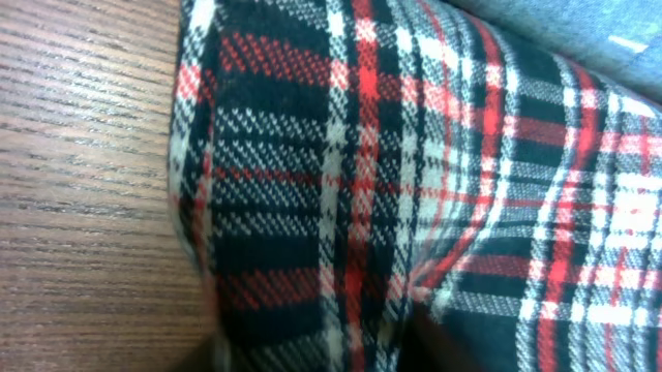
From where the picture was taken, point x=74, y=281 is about 8.9 centimeters away.
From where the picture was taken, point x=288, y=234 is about 6.3 centimeters away.
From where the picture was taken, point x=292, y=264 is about 6.3 centimeters away.
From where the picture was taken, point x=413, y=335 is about 7.3 centimeters away.
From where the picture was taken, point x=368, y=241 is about 6.7 centimeters away.
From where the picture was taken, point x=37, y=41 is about 8.3 centimeters away.
